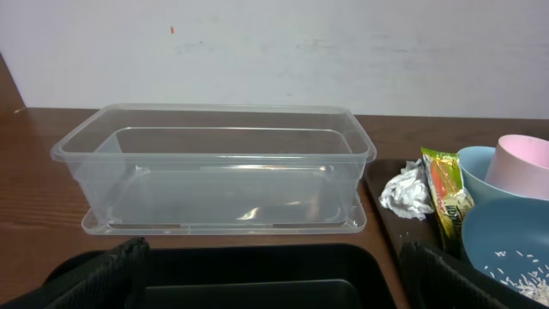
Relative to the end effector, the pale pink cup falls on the right.
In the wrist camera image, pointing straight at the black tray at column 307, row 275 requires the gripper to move down.
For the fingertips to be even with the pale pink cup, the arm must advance 7.7 inches.
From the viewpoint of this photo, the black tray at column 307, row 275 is 10.5 inches away.
